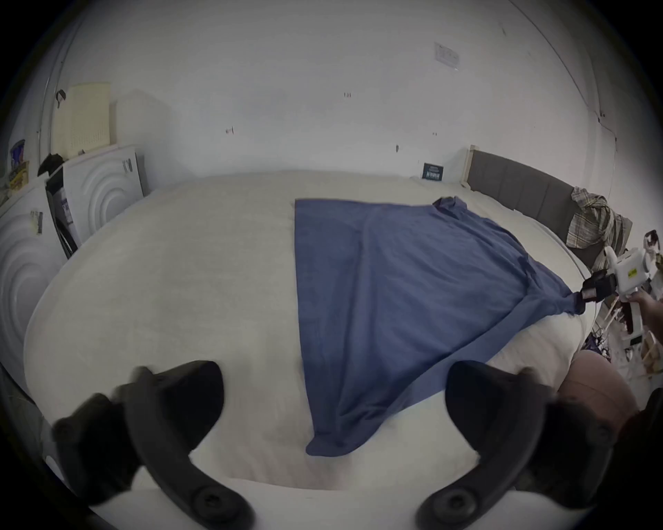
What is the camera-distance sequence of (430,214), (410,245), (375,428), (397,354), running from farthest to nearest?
(430,214)
(410,245)
(397,354)
(375,428)

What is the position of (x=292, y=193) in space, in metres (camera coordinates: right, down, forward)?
(-0.118, -0.217, 0.555)

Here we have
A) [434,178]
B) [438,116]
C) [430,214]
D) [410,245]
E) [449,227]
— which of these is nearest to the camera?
[410,245]

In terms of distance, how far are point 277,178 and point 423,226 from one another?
0.623m

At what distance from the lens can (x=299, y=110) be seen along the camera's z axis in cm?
83.3

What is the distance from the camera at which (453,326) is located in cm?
20.6

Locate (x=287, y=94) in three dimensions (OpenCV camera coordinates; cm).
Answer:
(-23.6, -91.0, 76.5)

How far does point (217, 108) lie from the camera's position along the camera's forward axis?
72.1 centimetres

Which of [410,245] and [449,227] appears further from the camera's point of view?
[449,227]

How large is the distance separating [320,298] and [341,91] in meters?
1.142

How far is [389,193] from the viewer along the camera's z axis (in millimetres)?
647

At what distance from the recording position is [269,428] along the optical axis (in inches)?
4.59

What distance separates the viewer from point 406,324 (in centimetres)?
20.9

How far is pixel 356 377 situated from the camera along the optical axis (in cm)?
15.9

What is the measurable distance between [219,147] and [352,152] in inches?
30.33

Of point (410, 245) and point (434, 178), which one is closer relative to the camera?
point (410, 245)

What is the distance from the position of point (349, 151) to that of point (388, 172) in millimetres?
283

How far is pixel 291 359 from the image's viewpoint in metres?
0.169

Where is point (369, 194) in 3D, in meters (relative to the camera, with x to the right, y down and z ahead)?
(0.124, -0.236, 0.612)

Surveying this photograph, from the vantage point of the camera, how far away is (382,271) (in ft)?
0.921

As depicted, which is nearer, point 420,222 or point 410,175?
point 420,222

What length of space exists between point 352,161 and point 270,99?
0.599m

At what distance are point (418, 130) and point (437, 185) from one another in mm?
400
